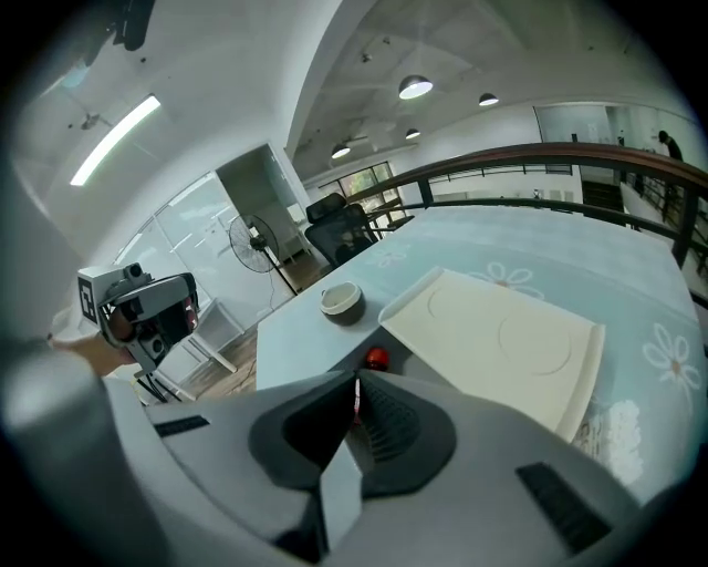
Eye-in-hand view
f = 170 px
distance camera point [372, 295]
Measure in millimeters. About 431 mm
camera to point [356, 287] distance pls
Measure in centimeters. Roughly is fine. About 36 cm
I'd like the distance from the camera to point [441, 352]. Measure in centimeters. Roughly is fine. About 17 cm
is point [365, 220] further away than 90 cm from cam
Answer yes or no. Yes
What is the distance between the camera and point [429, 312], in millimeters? About 213 mm
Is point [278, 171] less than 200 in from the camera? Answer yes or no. Yes
